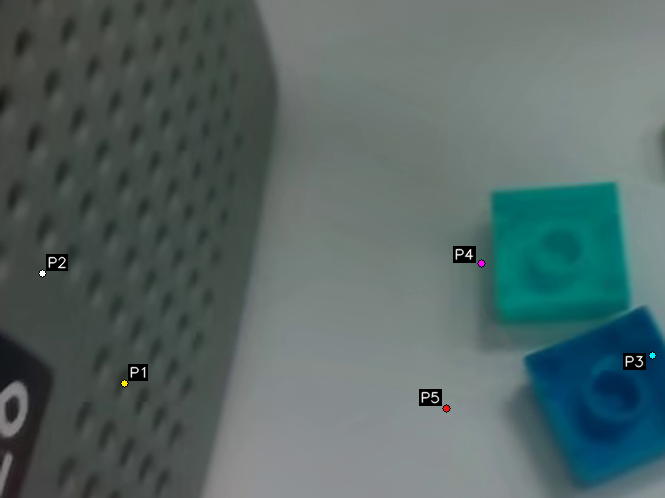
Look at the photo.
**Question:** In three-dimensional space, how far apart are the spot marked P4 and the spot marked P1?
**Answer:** 10.6 cm

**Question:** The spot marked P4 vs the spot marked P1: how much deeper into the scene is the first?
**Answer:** 7.2 cm

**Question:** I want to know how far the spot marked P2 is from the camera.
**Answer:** 19.2 cm

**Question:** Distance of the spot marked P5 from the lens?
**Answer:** 28.0 cm

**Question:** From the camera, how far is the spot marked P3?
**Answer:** 26.9 cm

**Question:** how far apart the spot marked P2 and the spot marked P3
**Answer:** 14.3 cm

